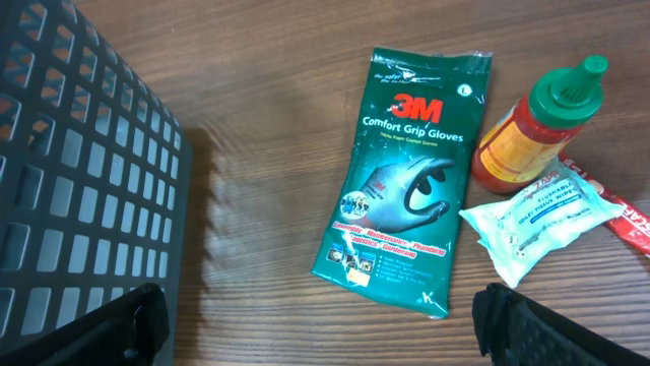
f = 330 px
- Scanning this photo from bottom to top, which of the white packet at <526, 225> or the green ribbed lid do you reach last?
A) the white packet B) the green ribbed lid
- B
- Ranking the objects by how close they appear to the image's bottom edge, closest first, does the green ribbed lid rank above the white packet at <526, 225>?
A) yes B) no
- B
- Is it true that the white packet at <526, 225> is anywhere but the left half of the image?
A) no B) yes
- B
